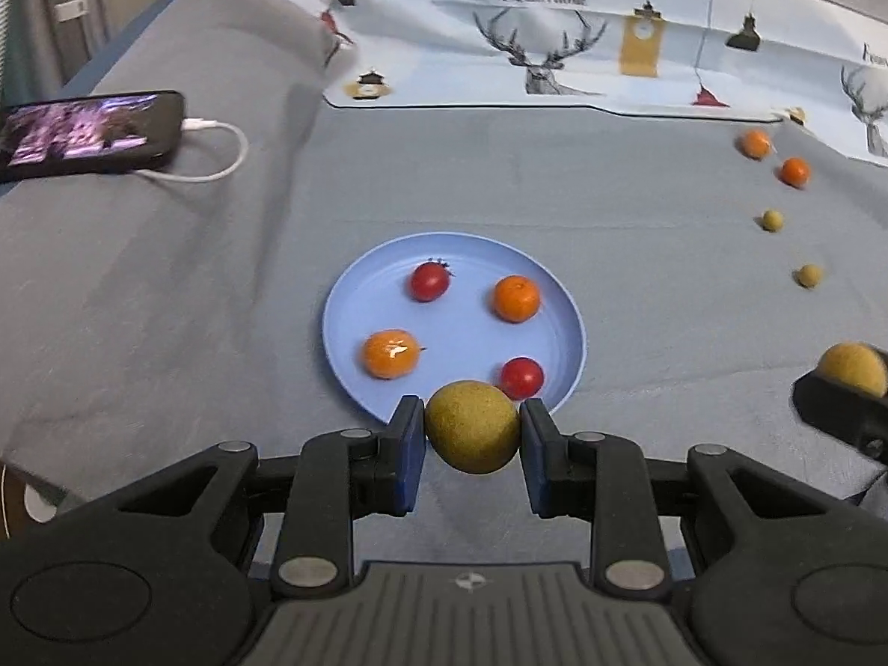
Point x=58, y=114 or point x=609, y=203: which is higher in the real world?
point x=58, y=114
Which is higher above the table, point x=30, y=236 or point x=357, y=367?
point x=30, y=236
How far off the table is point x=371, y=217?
around 0.0 inches
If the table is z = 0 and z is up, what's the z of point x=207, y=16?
around 7.3 inches
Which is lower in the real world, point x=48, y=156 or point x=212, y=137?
point x=212, y=137
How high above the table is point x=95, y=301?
around 6.2 inches
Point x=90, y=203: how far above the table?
around 6.7 inches
